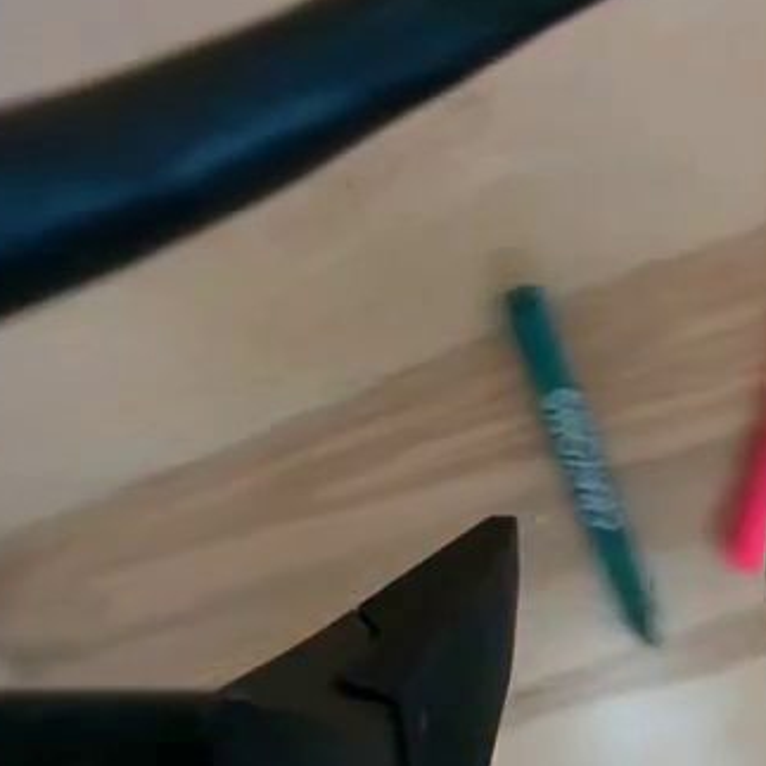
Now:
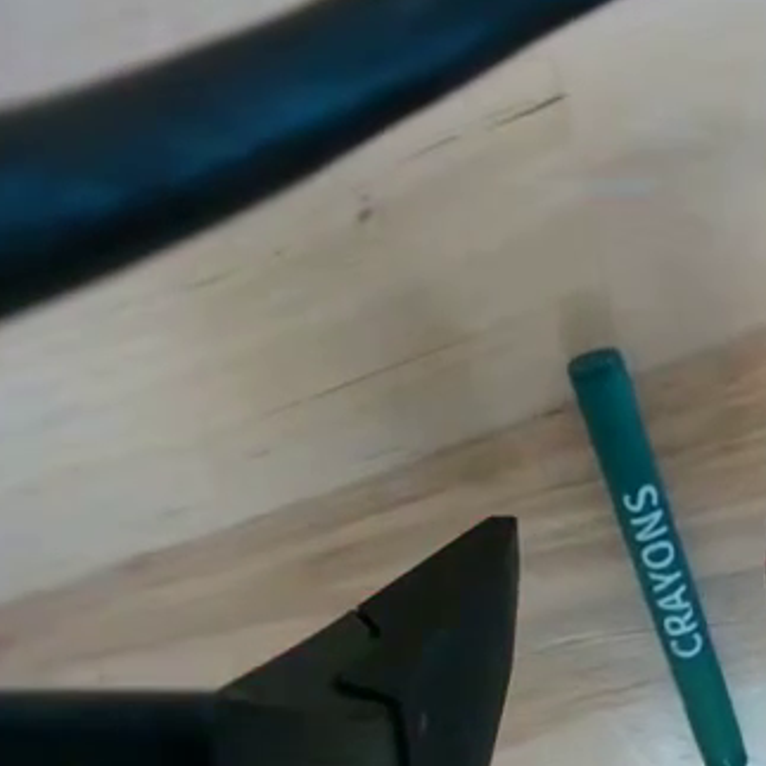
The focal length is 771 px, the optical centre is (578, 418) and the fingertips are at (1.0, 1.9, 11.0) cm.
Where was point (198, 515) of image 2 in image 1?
[203, 439]
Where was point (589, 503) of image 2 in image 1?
[519, 411]
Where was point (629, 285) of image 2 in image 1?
[546, 235]
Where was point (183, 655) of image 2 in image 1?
[194, 558]
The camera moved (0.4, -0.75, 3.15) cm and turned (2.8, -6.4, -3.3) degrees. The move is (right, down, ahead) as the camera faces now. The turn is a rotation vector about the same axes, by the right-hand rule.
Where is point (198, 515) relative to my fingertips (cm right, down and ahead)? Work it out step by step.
Match in image 1: (203, 439)
Lens distortion: small
Without the rotation = (203, 439) rotated by (-2.8, 6.4, 3.3) degrees = (302, 457)
Disparity in x = 302 − 198 = 104 px
Pixels from centre = 302 − 578 = -276 px
Depth = (focal length × move right − pixels from centre × move ahead) / disparity = (771 × 0.4 − (-276) × 3.15) / 104 = (308.4 − (-869.4)) / 104 = 1177.8 / 104 = 11.3 cm
Right of the camera = (x − centre x) × depth / focal length = (198 − 578) × 11.3 / 771 = -5.6 cm
Down from the camera = (y − centre y) × depth / focal length = (515 − 418) × 11.3 / 771 = 1.4 cm
Offset = (right, down, depth) − fingertips = (-5.6, 1.4, 11.3) − (1.0, 1.9, 11.0) = (-6.6, -0.5, 0.3) cm
Between the fingers? no
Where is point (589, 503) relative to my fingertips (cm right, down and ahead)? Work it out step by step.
Match in image 1: (519, 411)
Lens distortion: small
Without the rotation = (519, 411) rotated by (-2.8, 6.4, 3.3) degrees = (605, 448)
Disparity in y = 448 − 503 = -55 px
Pixels from centre = 448 − 418 = 30 px
Depth = (focal length × move down − pixels from centre × move ahead) / disparity = (771 × (-0.75) − 30 × 3.15) / (-55) = (-578.25 − 94.5) / (-55) = -672.75 / (-55) = 12.2 cm
Right of the camera = (x − centre x) × depth / focal length = (589 − 578) × 12.2 / 771 = 0.2 cm
Down from the camera = (y − centre y) × depth / focal length = (503 − 418) × 12.2 / 771 = 1.3 cm
Offset = (right, down, depth) − fingertips = (0.2, 1.3, 12.2) − (1.0, 1.9, 11.0) = (-0.8, -0.6, 1.2) cm
Between the fingers? maybe
